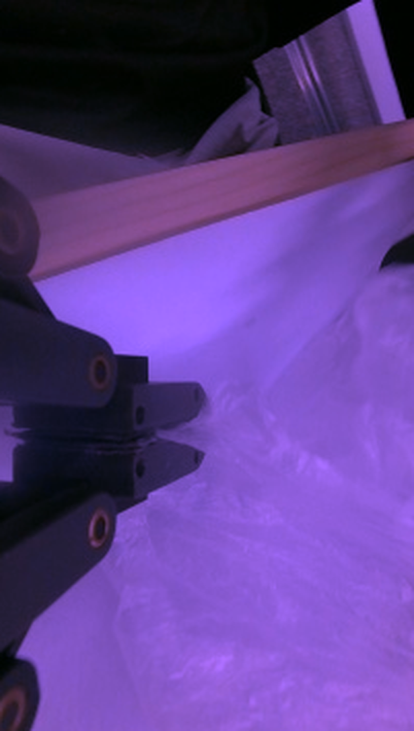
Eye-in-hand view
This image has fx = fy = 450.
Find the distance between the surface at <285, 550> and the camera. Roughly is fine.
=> about 18 centimetres
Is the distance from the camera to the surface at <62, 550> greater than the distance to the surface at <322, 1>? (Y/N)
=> N
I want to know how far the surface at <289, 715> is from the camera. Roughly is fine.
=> about 19 centimetres
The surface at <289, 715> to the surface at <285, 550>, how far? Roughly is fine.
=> about 8 centimetres
